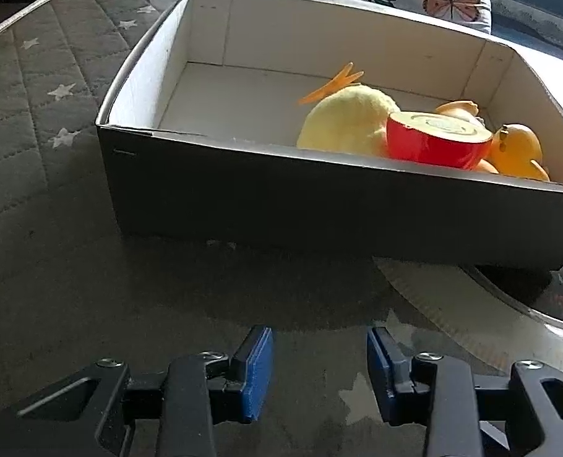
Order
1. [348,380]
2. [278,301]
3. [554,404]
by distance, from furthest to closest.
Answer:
[278,301] > [348,380] > [554,404]

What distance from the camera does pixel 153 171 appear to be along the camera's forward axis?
0.207 m

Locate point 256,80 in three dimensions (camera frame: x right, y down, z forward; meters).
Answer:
(-0.021, -0.117, 0.352)

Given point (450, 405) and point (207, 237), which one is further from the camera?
point (207, 237)

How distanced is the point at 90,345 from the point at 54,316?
2.7cm

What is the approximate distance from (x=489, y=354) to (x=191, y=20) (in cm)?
31.1

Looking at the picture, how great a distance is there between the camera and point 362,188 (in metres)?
0.207

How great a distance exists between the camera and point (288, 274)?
0.240 m

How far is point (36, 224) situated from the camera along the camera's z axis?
9.61 inches

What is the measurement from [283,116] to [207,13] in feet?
0.342

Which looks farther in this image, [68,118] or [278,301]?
[68,118]

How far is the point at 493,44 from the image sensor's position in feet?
1.082

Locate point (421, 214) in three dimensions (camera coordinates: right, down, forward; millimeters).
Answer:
(68, -7, 220)

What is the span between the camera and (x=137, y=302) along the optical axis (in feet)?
0.717

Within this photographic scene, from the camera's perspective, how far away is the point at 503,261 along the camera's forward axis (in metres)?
0.250

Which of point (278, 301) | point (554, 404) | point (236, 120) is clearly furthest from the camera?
point (236, 120)

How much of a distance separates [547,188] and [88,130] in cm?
29.5

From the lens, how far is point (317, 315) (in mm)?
225

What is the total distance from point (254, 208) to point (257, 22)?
0.613ft

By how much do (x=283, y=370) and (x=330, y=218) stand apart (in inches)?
2.99

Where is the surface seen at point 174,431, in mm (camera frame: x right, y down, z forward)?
(-18, 34, 71)

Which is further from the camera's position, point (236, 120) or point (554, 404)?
point (236, 120)

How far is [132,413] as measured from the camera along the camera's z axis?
91 millimetres
